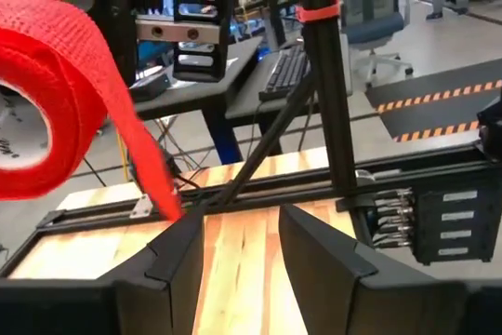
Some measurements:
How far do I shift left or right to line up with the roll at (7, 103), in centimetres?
Left 7.4 cm.
